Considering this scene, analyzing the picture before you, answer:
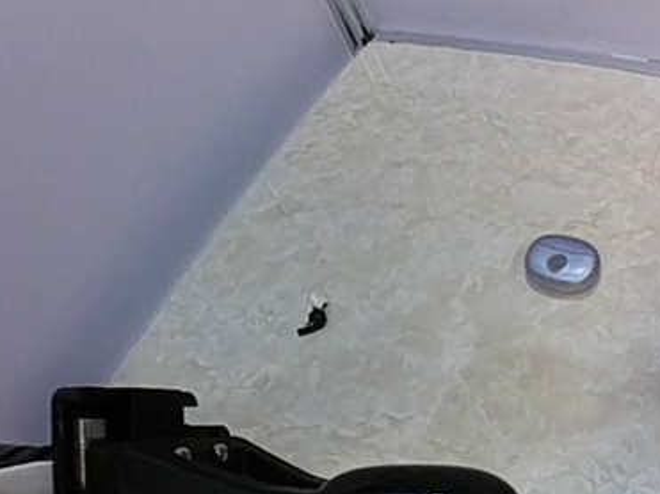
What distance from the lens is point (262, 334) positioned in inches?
22.66

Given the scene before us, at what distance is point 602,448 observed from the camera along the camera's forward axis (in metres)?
0.385

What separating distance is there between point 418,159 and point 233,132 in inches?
9.67

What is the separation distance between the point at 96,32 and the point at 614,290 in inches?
21.58

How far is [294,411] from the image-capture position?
1.677 ft

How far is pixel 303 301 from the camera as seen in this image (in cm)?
58.0

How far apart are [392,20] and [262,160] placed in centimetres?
26.3

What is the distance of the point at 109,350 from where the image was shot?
675 millimetres

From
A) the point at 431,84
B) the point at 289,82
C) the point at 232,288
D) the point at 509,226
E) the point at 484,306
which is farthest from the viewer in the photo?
the point at 289,82

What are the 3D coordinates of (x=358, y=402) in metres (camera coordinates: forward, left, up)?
(0.490, -0.023, -0.128)

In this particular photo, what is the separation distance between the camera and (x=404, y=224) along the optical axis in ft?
1.920

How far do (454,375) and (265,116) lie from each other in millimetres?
450

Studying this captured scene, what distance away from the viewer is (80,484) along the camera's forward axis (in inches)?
6.70

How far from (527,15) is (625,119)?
0.626 ft

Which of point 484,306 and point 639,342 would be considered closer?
point 639,342

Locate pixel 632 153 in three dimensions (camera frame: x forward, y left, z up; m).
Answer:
(0.524, -0.286, 0.092)

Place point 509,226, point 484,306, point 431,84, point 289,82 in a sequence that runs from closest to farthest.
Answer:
point 484,306 < point 509,226 < point 431,84 < point 289,82

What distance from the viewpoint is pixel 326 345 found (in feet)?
1.766

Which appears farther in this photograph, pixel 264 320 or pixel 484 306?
pixel 264 320

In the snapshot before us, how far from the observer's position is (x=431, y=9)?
0.739m

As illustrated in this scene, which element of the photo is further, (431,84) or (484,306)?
(431,84)

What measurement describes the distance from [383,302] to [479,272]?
90 mm

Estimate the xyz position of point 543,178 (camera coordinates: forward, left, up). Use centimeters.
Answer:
(55.0, -20.2, 6.6)
